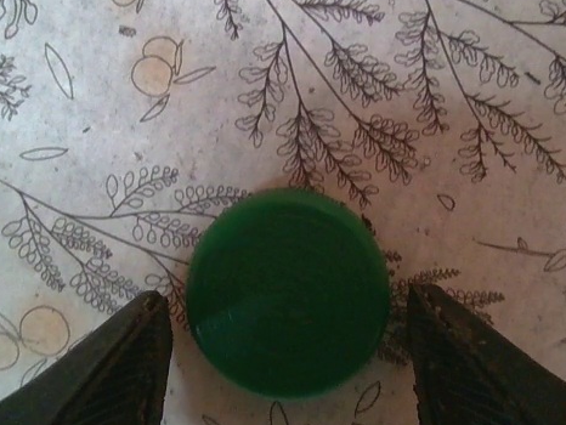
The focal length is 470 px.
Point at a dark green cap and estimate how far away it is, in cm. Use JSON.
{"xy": [287, 292], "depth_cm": 8.7}
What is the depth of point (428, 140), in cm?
9.9
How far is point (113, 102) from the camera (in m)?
0.104
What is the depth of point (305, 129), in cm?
10.1
